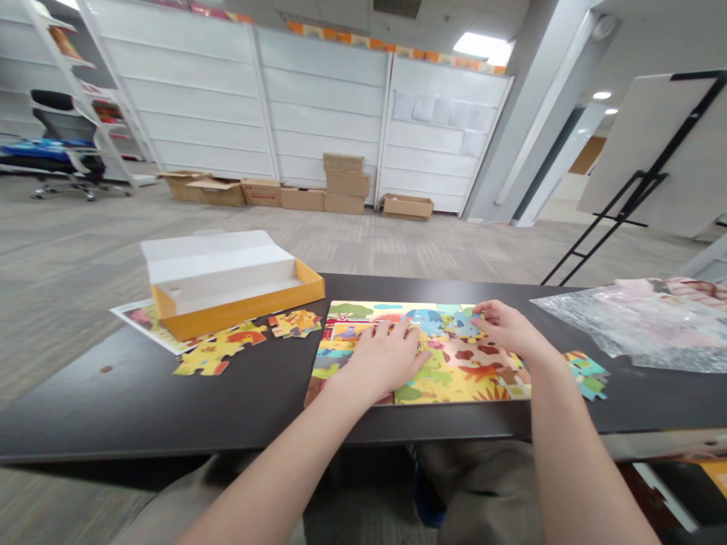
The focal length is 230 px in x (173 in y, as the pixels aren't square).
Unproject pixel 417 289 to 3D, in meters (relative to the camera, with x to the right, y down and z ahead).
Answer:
(0.336, 0.140, 1.427)

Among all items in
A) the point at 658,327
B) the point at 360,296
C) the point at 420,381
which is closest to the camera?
the point at 420,381

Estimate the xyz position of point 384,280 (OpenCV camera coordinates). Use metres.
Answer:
(0.137, 0.072, 1.519)

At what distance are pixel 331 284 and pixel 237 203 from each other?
200.1 centimetres

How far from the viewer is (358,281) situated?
58.30 inches

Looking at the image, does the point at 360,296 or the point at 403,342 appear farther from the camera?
the point at 360,296

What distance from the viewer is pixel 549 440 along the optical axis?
21.1cm

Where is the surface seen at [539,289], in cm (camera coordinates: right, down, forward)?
(91.7, 11.6, 109.3)

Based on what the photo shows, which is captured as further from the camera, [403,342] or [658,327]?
[658,327]

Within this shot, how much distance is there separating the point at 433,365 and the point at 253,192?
3.078 metres

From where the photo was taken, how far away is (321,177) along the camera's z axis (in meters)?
2.513

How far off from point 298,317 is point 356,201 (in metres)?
2.539

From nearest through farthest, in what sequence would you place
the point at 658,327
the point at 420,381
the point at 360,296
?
the point at 420,381, the point at 658,327, the point at 360,296

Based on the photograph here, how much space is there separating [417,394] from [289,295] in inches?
11.36

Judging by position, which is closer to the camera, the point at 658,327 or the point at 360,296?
the point at 658,327

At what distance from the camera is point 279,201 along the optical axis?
9.232 feet

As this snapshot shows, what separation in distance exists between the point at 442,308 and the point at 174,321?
1.370 feet

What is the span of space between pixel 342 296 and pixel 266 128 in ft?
7.653

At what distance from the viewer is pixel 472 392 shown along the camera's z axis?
0.930 feet

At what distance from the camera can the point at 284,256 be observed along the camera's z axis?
53.3 cm

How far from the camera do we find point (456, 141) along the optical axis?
238.7 cm

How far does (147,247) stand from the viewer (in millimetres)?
507

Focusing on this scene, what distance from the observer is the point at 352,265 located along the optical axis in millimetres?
1702
